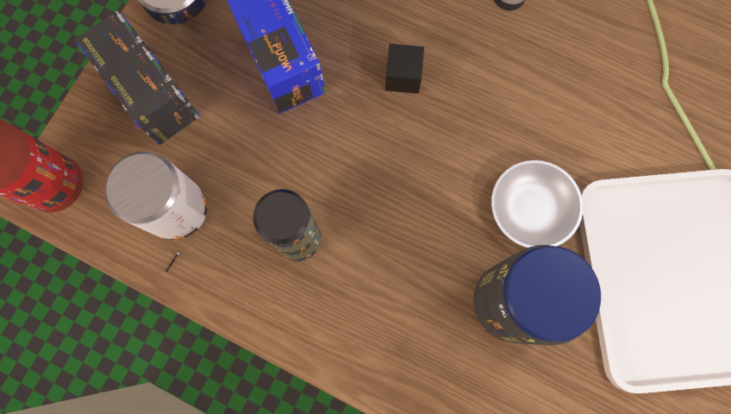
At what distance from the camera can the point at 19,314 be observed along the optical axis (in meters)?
1.59

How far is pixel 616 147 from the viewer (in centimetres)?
68.5

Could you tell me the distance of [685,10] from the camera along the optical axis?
0.72 meters

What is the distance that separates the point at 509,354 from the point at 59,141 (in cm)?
58.3

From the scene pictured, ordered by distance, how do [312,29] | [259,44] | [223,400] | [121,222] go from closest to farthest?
[259,44] < [121,222] < [312,29] < [223,400]

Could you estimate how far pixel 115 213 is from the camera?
1.852ft

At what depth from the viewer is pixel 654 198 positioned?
2.191 feet

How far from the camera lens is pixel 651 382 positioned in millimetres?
624

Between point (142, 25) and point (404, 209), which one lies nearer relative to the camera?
point (404, 209)

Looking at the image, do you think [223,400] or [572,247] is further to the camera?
[223,400]

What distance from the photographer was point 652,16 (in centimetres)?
71.6

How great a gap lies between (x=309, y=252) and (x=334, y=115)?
6.99 inches

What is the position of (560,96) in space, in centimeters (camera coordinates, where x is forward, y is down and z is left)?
(70.0, -13.4, -23.7)

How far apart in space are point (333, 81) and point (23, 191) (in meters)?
0.36

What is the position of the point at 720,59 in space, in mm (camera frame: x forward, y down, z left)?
(707, -180, -435)

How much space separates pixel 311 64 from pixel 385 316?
0.29 metres

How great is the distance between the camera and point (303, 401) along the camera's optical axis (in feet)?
5.01
